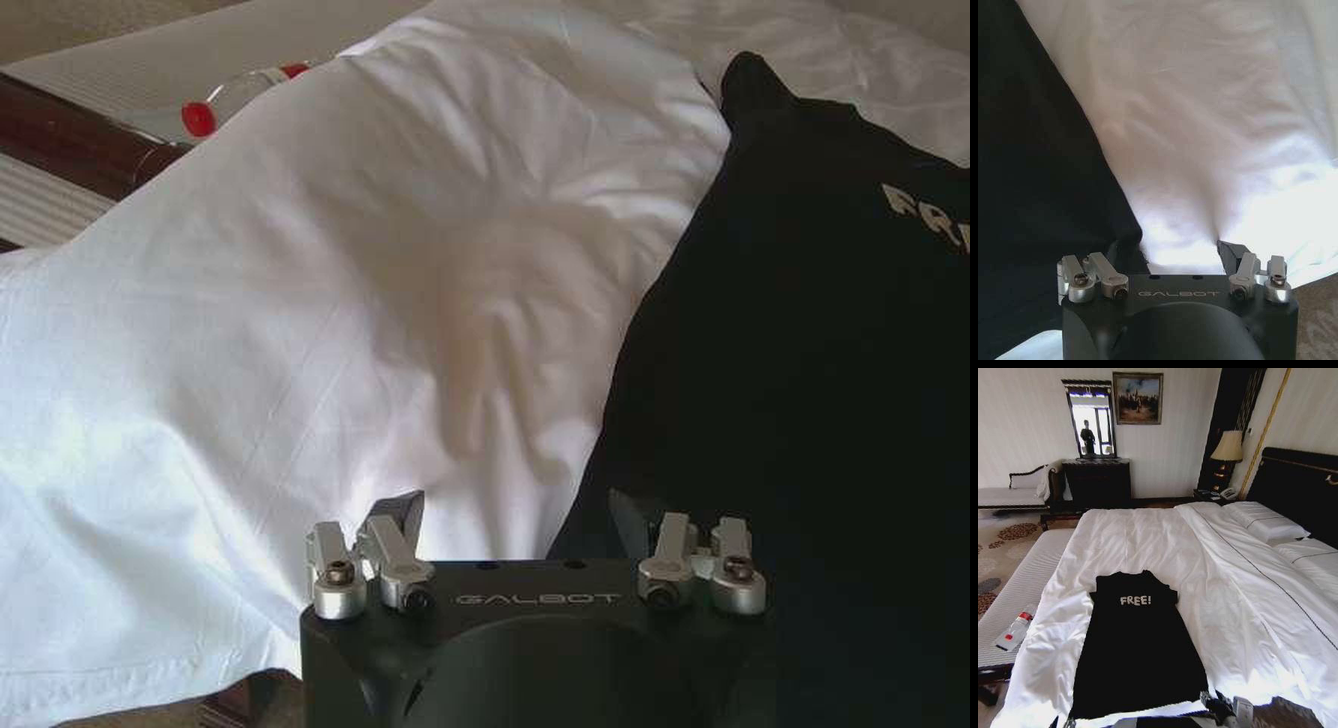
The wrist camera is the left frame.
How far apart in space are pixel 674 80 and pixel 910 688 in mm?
487

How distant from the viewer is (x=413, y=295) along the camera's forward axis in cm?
27.5

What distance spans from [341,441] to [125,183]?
26.1 centimetres

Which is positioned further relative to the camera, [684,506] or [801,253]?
[801,253]

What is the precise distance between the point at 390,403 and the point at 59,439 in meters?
0.116

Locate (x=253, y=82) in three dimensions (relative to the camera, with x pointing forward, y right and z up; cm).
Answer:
(63.7, -25.1, 31.2)

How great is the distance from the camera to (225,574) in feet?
0.785

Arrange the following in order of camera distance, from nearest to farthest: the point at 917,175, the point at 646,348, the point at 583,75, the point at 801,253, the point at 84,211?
the point at 646,348 < the point at 84,211 < the point at 801,253 < the point at 583,75 < the point at 917,175

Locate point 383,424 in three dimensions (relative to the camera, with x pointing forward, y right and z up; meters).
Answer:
(0.240, -0.041, -0.020)

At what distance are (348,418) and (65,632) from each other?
14.1cm

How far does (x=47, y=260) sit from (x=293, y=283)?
8.7cm

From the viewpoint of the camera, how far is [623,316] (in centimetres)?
32.5

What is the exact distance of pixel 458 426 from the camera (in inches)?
9.97

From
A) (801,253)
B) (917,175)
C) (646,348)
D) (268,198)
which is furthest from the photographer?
(917,175)

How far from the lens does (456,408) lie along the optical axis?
0.844 ft

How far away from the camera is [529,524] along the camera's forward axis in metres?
0.248

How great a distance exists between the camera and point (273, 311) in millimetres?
232

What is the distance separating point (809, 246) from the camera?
0.414 metres

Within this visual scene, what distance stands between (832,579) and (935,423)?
131mm

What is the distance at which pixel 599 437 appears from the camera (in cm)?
27.5

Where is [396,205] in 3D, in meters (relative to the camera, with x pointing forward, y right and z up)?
(0.303, -0.046, 0.085)

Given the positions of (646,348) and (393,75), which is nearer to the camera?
(646,348)

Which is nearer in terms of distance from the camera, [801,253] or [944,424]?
[944,424]
